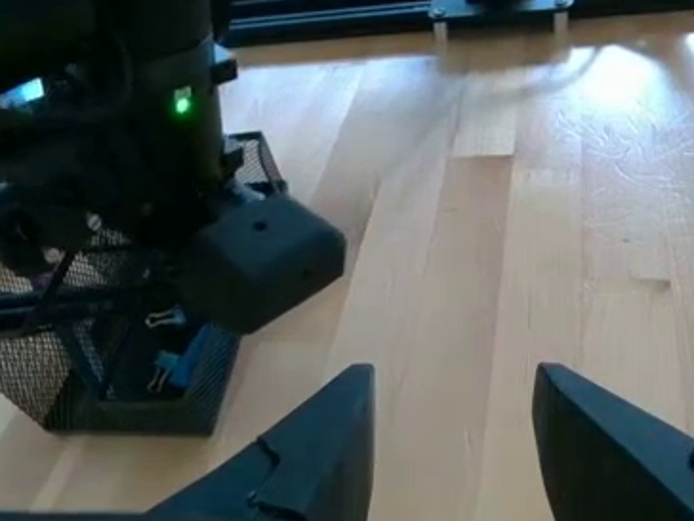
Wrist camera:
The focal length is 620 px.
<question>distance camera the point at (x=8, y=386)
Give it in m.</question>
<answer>Roughly 0.328 meters.</answer>
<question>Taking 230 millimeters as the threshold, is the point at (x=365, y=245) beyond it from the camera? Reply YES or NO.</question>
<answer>YES.</answer>
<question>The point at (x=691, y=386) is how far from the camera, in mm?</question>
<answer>Roughly 289 millimeters.</answer>
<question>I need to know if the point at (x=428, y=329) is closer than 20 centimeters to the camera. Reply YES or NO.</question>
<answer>NO.</answer>
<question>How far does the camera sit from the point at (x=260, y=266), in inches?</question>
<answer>Roughly 9.0 inches.</answer>
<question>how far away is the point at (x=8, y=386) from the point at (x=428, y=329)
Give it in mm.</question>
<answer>Roughly 225 millimeters.</answer>
